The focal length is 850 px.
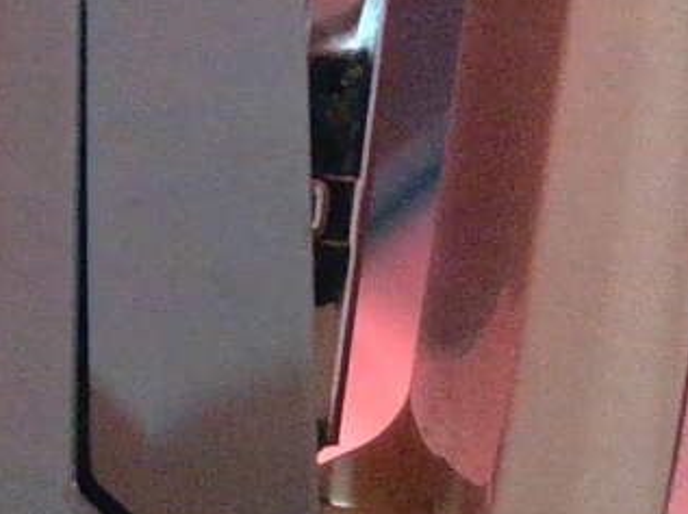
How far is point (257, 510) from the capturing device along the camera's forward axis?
0.205ft

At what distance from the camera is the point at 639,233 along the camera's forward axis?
0.191ft

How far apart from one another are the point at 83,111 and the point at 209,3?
0.039ft

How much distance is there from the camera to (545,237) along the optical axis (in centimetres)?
5.8

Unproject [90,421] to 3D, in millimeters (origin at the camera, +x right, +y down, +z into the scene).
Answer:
(-18, 12, 59)

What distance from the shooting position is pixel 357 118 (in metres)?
0.086

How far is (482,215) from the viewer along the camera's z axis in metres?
0.070

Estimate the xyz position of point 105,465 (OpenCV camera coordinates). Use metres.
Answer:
(-0.017, 0.015, 0.060)

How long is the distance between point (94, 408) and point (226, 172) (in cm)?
1.9

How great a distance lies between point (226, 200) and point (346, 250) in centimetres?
2.9

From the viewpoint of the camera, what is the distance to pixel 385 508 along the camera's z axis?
8.3 cm

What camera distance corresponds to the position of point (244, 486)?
62 millimetres

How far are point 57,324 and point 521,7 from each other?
0.042m

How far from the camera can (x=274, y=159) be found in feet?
0.198

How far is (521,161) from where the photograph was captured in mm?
62

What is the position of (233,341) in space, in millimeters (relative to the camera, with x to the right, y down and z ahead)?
(-8, 6, 61)
